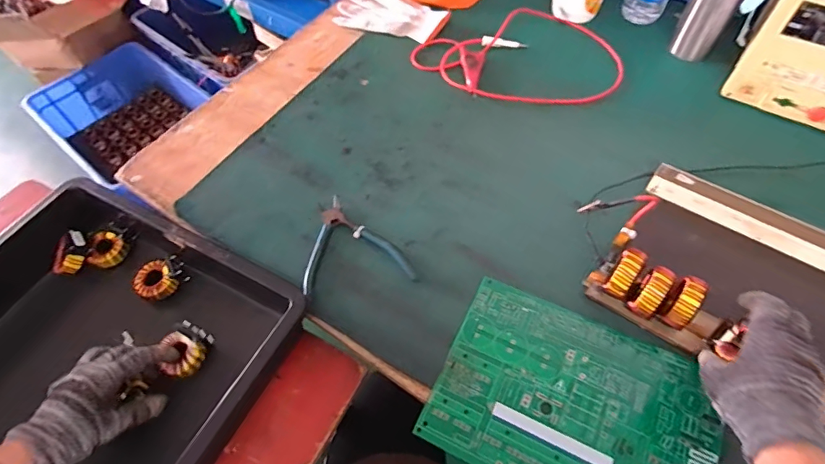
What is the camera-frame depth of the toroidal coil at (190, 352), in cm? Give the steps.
Edges: (197, 325), (168, 376)
Actual span across the line of sight ≈ 6.2 cm
Span in the image = √((197 − 168)² + (376 − 325)²) = 59 px
Focal length ≈ 460 px
Distance = focal length × actual span ÷ span in the image = 460 × 6.2 ÷ 59 = 48.3 cm
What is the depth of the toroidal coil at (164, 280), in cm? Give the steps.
Edges: (132, 289), (184, 263)
Actual span across the line of sight ≈ 6.9 cm
Span in the image = √((184 − 132)² + (289 − 263)²) = 58 px
Distance = focal length × actual span ÷ span in the image = 460 × 6.9 ÷ 58 = 54.7 cm
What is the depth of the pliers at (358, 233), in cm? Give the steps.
Edges: (302, 277), (417, 277)
Actual span across the line of sight ≈ 13.5 cm
Span in the image = 417 − 302 = 115 px
Distance = focal length × actual span ÷ span in the image = 460 × 13.5 ÷ 115 = 54.0 cm
